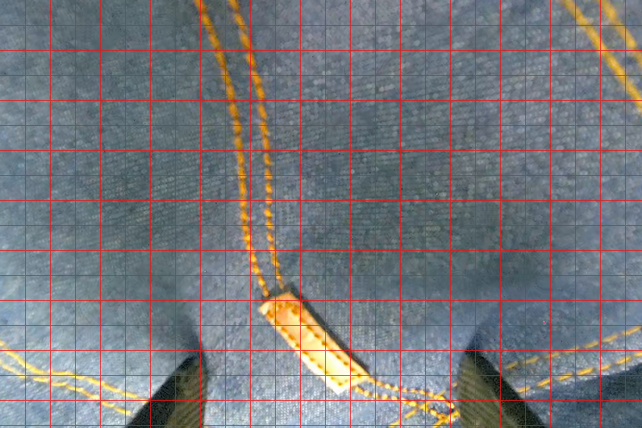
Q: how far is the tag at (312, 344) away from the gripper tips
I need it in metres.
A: I estimate 0.011 metres.
